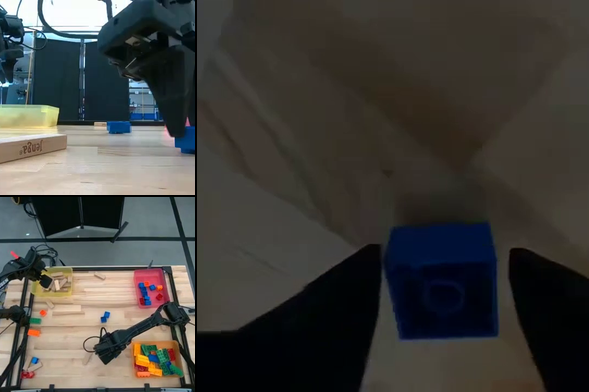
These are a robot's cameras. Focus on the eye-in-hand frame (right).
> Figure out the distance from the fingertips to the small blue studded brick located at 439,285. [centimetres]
0.9 centimetres.
